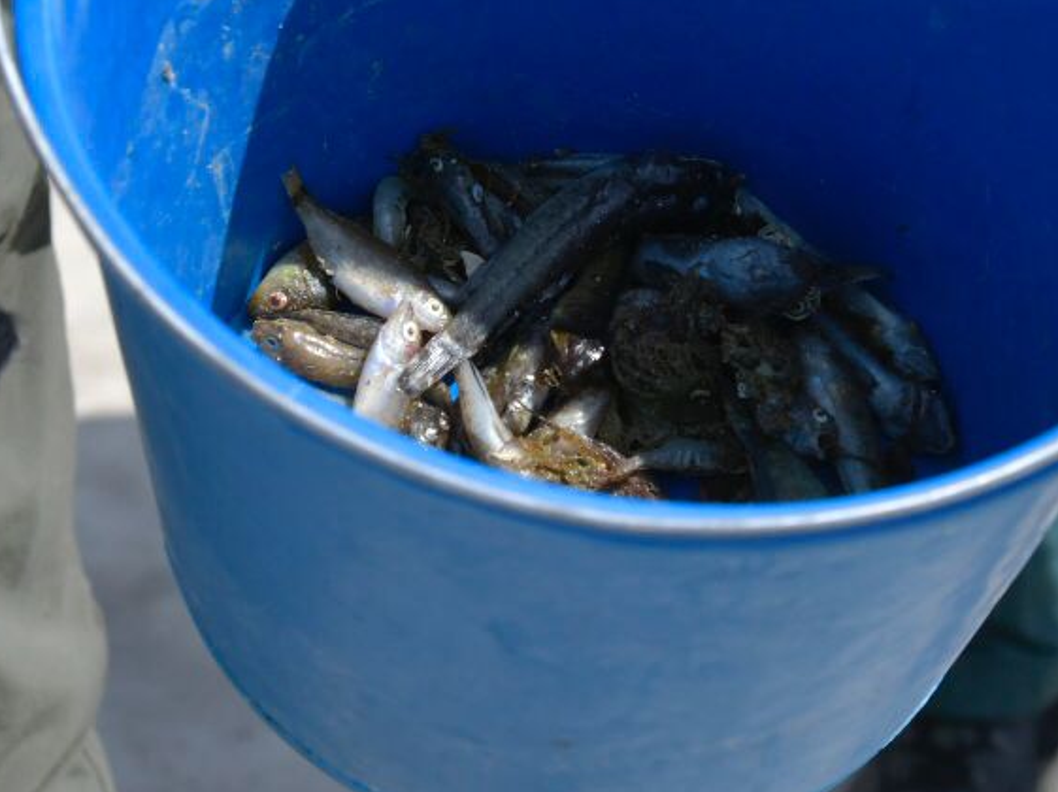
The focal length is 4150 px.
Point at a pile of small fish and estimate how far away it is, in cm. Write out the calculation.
Pixel: (608, 327)
Edges: (278, 266), (943, 400)
Apparent span = √((943 - 278)² + (400 - 266)²) = 678 px
True span ≈ 19.3 cm
Distance from the camera = focal length · true span / apparent span = 4150 · 19.3 / 678 = 118.1 cm
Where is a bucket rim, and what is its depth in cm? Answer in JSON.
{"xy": [519, 491], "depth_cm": 91.5}
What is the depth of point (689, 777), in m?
1.047
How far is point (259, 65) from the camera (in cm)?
116.8
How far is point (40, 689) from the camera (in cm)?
120.0
